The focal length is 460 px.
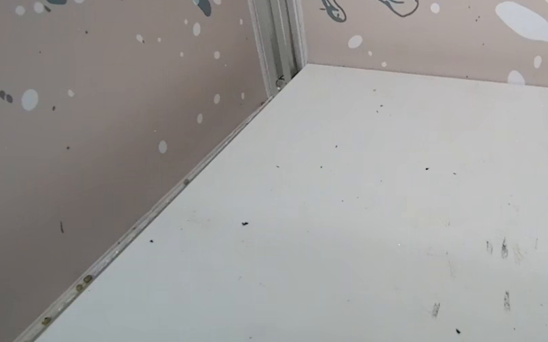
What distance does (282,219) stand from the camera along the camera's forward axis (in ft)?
1.070

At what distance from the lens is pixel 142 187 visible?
43.1 centimetres

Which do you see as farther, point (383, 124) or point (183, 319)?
point (383, 124)

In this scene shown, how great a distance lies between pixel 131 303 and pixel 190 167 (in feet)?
0.638

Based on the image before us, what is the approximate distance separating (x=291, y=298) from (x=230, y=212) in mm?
90

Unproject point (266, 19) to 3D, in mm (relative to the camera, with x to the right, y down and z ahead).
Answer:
(-4, -158, 521)

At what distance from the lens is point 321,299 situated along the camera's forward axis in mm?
267

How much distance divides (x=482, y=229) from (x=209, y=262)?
0.173 m

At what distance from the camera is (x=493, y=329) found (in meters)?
0.224

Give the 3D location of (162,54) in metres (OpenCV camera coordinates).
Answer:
(-0.088, -0.094, 0.426)

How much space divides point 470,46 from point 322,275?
304 mm

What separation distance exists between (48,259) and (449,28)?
1.281 ft

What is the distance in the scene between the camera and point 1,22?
0.321m

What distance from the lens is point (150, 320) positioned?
28.5 cm

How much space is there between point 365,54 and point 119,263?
32.3 centimetres

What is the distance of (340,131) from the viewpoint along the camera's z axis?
0.397 meters

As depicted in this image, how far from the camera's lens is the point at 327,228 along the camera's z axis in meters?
0.310

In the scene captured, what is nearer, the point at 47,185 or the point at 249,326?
the point at 249,326

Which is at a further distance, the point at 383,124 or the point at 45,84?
the point at 383,124

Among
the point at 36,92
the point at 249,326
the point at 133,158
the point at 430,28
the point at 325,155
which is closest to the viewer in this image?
the point at 249,326

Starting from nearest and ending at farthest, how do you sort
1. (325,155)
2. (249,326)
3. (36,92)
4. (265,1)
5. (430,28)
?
1. (249,326)
2. (36,92)
3. (325,155)
4. (430,28)
5. (265,1)

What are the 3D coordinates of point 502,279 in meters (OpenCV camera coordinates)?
(0.131, 0.060, 0.244)

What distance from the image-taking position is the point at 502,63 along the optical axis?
438 millimetres
